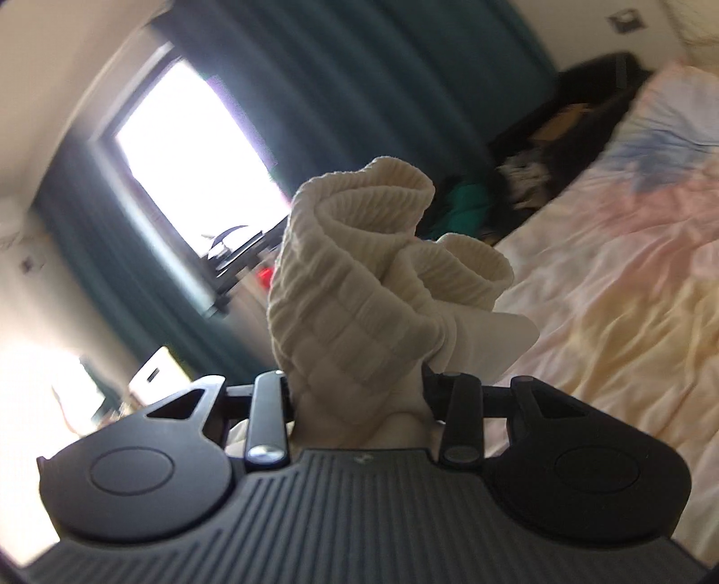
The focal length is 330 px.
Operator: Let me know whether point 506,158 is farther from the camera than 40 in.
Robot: Yes.
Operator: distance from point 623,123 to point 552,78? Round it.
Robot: Approximately 105 cm.
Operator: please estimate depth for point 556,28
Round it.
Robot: Approximately 105 cm.
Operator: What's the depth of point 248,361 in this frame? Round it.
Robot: Approximately 186 cm.
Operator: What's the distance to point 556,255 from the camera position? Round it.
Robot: Approximately 50 cm.
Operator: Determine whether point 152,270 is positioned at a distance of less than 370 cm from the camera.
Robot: Yes.
